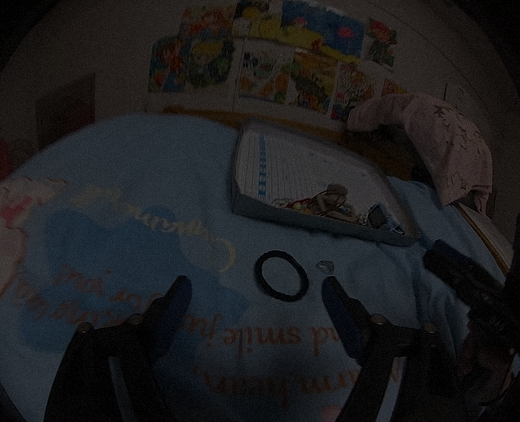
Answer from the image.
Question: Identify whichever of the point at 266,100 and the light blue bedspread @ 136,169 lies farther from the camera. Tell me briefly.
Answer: Farther: the point at 266,100

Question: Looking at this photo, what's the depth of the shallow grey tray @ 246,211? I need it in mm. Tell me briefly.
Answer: 229mm.

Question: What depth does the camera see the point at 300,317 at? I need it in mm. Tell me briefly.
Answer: 152mm from the camera.

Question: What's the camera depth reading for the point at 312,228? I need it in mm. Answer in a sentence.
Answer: Its depth is about 253mm.

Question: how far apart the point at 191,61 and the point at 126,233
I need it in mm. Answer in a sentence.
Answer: It's about 1115mm.

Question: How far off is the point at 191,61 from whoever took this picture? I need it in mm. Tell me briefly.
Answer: Somewhere near 766mm.

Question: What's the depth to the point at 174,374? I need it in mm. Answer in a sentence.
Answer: That's 94mm.

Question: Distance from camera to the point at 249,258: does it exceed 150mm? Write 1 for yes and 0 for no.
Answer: 1

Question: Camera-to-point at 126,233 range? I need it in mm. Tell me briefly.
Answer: Around 151mm.

